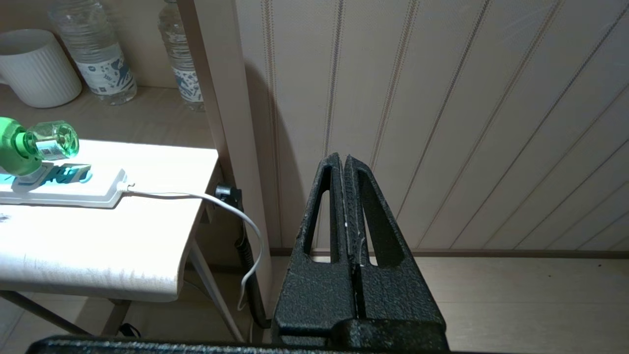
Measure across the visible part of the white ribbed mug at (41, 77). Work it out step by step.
Real size ≈ 12.5 cm
Opposite edges: (41, 29), (41, 107)
Size in the image = 107 − 29 = 78 px
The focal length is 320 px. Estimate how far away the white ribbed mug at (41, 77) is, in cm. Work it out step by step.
Depth = focal length × real size / size in the image = 320 × 12.5 / 78 = 51.3 cm
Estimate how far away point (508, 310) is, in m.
1.205
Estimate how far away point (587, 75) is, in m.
0.612
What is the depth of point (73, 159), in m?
0.449
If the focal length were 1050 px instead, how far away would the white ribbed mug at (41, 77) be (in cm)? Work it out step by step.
Depth = focal length × real size / size in the image = 1050 × 12.5 / 78 = 168.3 cm
